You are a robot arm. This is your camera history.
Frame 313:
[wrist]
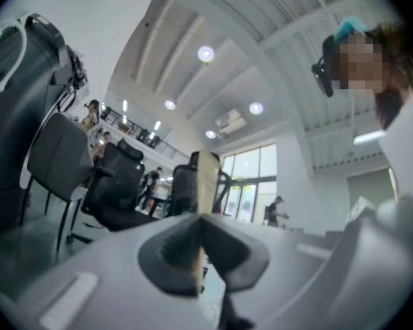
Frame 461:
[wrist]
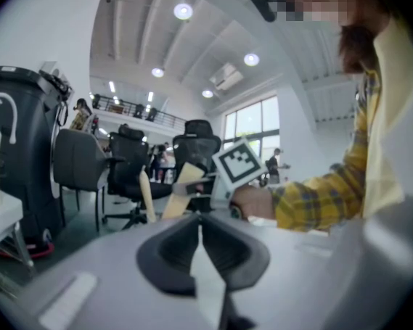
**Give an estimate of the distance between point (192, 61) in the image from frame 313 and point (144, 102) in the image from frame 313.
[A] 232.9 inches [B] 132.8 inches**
B

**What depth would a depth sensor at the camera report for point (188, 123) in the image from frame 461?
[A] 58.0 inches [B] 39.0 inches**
B

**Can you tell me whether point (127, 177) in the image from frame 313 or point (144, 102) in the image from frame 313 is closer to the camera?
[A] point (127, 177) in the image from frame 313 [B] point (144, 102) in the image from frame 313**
A

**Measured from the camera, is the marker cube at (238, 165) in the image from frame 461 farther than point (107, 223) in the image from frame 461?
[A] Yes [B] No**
B

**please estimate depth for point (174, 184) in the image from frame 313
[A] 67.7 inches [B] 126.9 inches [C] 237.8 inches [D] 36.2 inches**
D

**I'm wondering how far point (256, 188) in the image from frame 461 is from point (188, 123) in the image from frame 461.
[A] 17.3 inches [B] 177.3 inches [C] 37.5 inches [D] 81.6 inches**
C

